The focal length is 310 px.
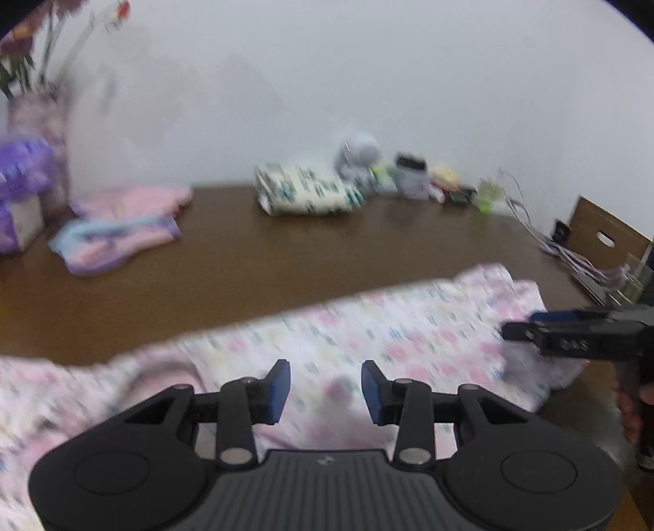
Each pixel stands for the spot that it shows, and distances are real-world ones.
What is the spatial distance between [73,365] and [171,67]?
543mm

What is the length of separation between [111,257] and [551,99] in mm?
1509

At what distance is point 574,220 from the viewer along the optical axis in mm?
923

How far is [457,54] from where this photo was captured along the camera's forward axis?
1.918ft

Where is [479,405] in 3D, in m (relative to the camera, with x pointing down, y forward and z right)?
(0.034, 0.081, 0.047)

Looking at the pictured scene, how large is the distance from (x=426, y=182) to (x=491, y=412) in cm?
73.6

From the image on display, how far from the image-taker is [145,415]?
74mm

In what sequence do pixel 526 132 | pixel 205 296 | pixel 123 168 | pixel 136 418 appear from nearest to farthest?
pixel 136 418 → pixel 205 296 → pixel 123 168 → pixel 526 132

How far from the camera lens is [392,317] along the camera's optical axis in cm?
23.4

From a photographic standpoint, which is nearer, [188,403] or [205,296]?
[188,403]

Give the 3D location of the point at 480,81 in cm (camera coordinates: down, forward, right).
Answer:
(-64.9, 66.0, 46.5)

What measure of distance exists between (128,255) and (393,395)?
0.311 m

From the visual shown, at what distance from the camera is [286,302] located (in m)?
0.262

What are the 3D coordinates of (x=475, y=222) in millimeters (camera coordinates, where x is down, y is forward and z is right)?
(-170, 634, 344)

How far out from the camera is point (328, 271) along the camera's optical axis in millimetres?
322

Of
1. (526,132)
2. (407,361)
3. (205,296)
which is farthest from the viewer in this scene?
(526,132)

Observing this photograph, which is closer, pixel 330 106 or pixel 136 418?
pixel 136 418

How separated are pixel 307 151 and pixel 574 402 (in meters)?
0.650

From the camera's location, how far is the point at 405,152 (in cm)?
71.8

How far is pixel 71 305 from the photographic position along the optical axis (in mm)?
203

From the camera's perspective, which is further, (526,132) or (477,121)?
(526,132)

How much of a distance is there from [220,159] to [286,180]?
0.709 ft

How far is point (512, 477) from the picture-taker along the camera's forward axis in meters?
0.043
